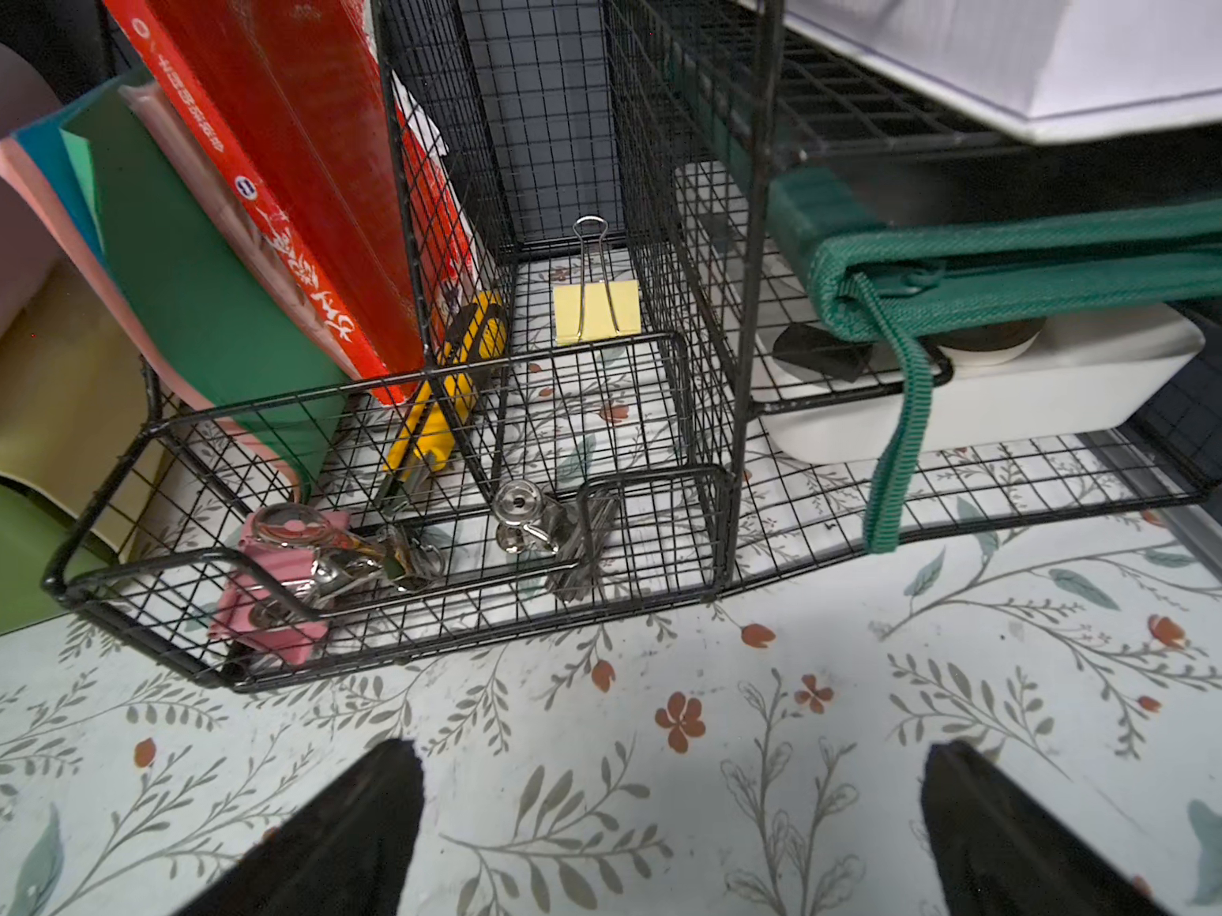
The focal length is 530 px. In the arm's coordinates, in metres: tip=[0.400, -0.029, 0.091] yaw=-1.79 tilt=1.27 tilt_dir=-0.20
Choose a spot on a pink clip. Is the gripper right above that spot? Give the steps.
Pink clip: pixel (272, 599)
Spot straight below the gripper: (691, 875)
Offset right in the image ≈ -0.140 m
Offset up in the image ≈ 0.065 m
Image right, in the arm's axes = (cos(yaw), sin(yaw)) = (cos(-1.79), sin(-1.79)) = (-0.217, -0.976)
Image up, in the arm's axes = (-sin(yaw), cos(yaw)) = (0.976, -0.217)
Move = offset right × image right + offset up × image up = -0.140 × (-0.217, -0.976) + 0.065 × (0.976, -0.217) = (0.094, 0.123) m
New position = tip + move = (0.400, -0.029) + (0.094, 0.123) = (0.494, 0.094) m
Length of the move = √(0.094² + 0.123²) = 0.155 m
Lined up (within 0.02 m)? 0.155 ≥ 0.02, so no
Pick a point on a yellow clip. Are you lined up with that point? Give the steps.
Yellow clip: pixel (597, 309)
Spot straight below the gripper: (691, 875)
Offset right in the image ≈ -0.052 m
Offset up in the image ≈ 0.253 m
Image right, in the arm's axes = (cos(yaw), sin(yaw)) = (cos(-1.79), sin(-1.79)) = (-0.217, -0.976)
Image up, in the arm's axes = (-sin(yaw), cos(yaw)) = (0.976, -0.217)
Move = offset right × image right + offset up × image up = -0.052 × (-0.217, -0.976) + 0.253 × (0.976, -0.217) = (0.258, -0.004) m
New position = tip + move = (0.400, -0.029) + (0.258, -0.004) = (0.658, -0.033) m
Length of the move = √(0.258² + (-0.004)²) = 0.258 m
Lined up (within 0.02 m)? 0.258 ≥ 0.02, so no
